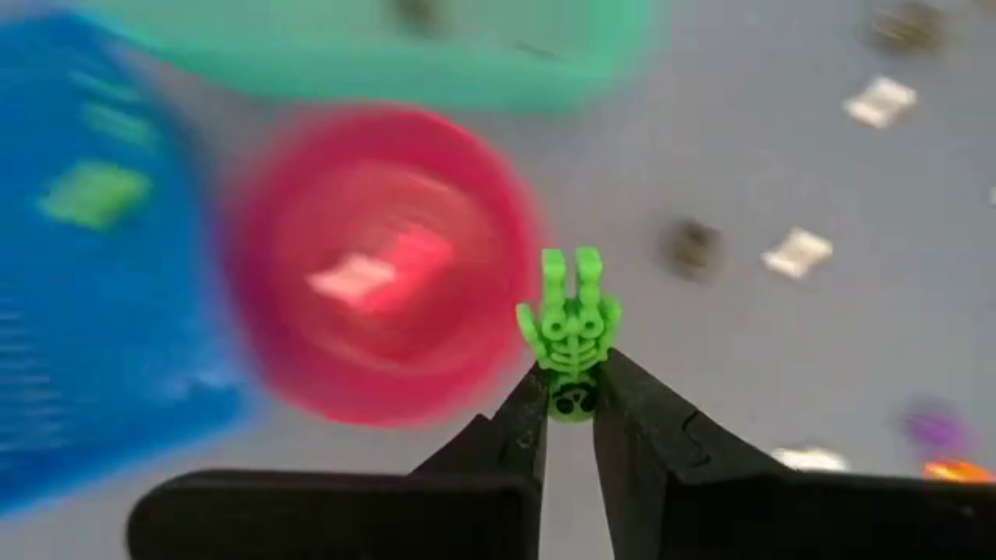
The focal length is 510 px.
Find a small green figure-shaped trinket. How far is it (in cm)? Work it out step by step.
Pixel: (568, 318)
Edge pixels: (531, 346), (619, 316)
Span in the image = sqrt((619 - 531)^2 + (346 - 316)^2) = 93 px
Physical span: about 1.9 cm
Depth = focal length * physical span / span in the image = 510 * 1.9 / 93 = 10.4 cm
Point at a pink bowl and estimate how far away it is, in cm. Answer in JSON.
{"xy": [374, 266], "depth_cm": 22.2}
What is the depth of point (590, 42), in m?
0.237
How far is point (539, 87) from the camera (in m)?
0.231
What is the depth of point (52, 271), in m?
0.212
